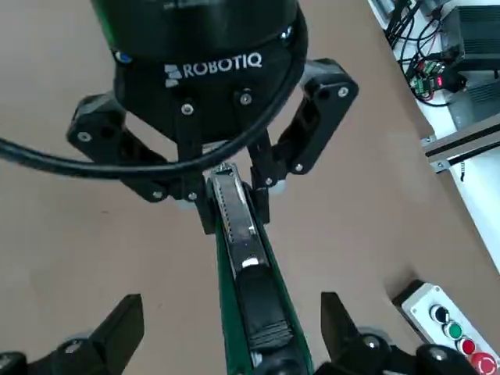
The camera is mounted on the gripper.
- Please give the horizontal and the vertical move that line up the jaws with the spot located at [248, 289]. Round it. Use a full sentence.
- Move the gripper 1 cm to the right and 2 cm up.
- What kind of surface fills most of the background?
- Most of the background is a plain, smooth brownish-tan surface.
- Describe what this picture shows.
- A black robotic gripper marked ROBOTIQ is at a long green and black tool with a metal top, with a button box and some wired electronics off to the right.
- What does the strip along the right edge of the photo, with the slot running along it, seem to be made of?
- It seems to be made of metal.
